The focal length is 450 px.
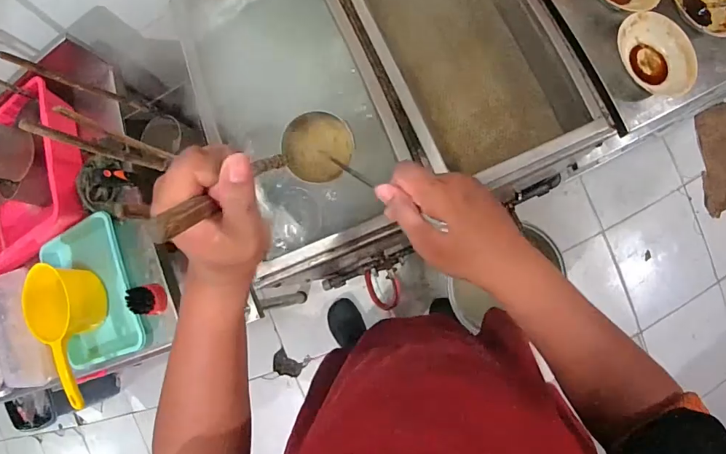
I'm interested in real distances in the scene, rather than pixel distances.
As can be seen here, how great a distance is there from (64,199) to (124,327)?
279mm

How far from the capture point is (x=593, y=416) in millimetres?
339

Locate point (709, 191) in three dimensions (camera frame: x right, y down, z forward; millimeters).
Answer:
(1359, -115, 1371)

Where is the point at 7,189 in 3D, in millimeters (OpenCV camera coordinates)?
(-758, -66, 736)

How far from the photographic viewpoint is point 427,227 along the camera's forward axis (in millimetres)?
370

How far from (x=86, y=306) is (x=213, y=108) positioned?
1.369 feet

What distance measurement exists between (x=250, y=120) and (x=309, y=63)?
142 mm

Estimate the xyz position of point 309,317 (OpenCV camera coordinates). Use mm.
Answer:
(-188, 319, 1554)

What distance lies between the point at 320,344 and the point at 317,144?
101.7cm

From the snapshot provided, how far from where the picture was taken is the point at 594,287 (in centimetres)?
148.4

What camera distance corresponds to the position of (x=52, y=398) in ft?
4.111

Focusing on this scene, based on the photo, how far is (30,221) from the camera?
2.579ft

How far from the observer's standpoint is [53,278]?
2.037 ft

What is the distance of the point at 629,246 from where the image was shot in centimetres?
142.5

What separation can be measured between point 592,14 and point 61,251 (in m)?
1.115

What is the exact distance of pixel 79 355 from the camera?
2.454 feet

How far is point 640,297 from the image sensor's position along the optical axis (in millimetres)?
1399
